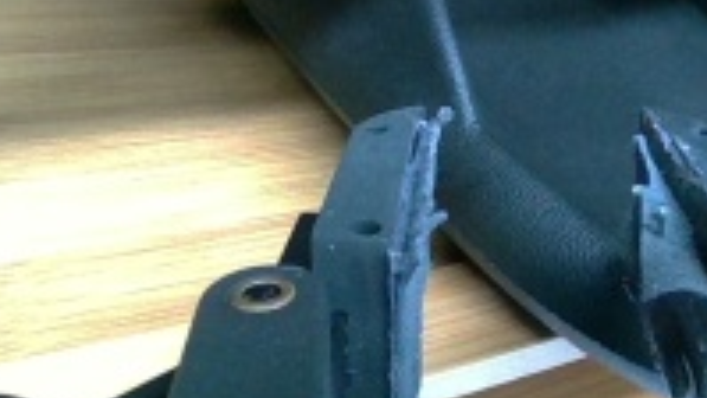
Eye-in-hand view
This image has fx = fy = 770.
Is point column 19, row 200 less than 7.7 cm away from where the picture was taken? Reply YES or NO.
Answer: NO.
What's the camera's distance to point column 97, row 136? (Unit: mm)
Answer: Looks like 162 mm.
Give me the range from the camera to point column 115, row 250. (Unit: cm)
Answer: Point column 115, row 250 sits about 14 cm away.
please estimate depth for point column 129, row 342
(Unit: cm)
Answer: 12 cm, roughly.
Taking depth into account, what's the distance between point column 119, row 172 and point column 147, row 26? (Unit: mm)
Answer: I'd say 53 mm.
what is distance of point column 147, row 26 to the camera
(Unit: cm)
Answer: The camera is 19 cm from point column 147, row 26.
